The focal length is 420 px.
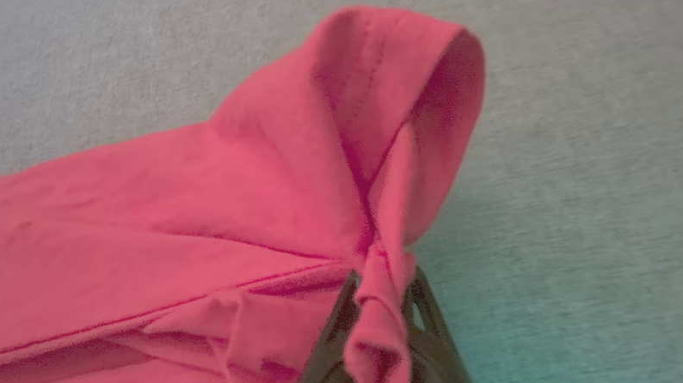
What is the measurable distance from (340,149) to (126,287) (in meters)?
0.086

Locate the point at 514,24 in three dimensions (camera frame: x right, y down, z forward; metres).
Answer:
(0.072, -0.069, 0.177)

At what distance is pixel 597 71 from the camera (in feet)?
0.514

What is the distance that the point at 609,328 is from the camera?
114mm

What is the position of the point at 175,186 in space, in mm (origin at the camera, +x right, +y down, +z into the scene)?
(-58, -1, 157)

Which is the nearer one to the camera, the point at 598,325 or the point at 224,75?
the point at 598,325

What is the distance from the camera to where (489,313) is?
4.88 inches

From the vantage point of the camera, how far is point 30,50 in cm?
25.1

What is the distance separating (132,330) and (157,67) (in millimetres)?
130

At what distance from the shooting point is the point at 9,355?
13.7 centimetres

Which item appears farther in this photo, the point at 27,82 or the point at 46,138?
the point at 27,82

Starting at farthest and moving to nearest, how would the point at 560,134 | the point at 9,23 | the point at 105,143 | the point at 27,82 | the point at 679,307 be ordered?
the point at 9,23 → the point at 27,82 → the point at 105,143 → the point at 560,134 → the point at 679,307

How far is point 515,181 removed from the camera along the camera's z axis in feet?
0.465

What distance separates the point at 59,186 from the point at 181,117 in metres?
0.054

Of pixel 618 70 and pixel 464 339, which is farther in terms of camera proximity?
pixel 618 70

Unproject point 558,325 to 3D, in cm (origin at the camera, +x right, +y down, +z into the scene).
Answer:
(6.5, 4.0, 11.8)

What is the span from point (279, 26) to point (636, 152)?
15.8 centimetres

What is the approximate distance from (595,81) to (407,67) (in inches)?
3.82

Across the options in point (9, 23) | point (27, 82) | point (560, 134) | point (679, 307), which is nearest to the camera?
point (679, 307)

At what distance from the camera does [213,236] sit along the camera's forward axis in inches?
5.60

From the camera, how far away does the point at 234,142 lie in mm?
151

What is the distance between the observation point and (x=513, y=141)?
0.489 feet

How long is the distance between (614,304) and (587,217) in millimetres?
29
